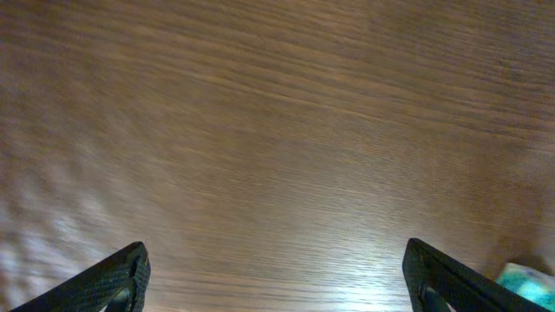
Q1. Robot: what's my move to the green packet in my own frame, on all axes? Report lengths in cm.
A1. right by 19.4 centimeters, down by 11.2 centimeters, forward by 8.2 centimeters

